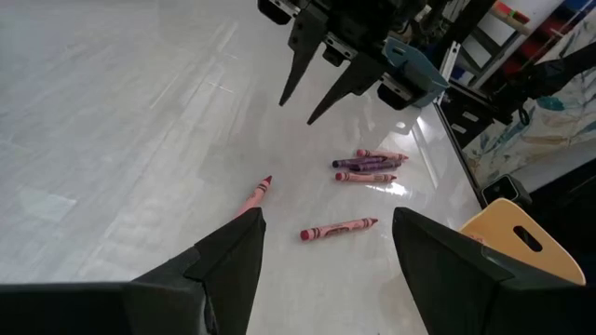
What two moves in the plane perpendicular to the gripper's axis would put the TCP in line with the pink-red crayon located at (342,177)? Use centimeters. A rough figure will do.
Right 4 cm, down 7 cm
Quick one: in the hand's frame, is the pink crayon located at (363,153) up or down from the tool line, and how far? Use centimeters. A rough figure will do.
Down 6 cm
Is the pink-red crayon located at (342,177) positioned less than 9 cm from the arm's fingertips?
No
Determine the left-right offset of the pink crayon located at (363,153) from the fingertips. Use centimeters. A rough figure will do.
Right 7 cm
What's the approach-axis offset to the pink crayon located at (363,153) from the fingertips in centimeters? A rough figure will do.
28 cm
